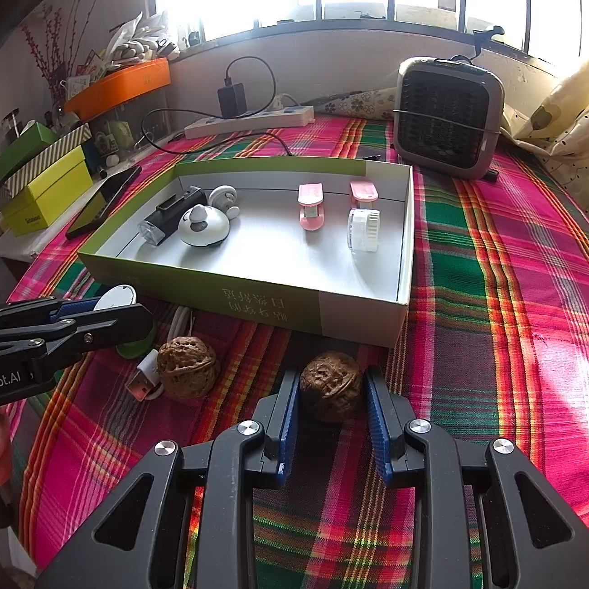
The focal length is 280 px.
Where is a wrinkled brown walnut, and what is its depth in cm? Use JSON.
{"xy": [330, 381], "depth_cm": 10.3}
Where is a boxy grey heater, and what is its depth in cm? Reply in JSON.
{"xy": [449, 103], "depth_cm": 20.7}
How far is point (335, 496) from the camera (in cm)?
9.5
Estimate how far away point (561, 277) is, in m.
0.169
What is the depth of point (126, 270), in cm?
14.5
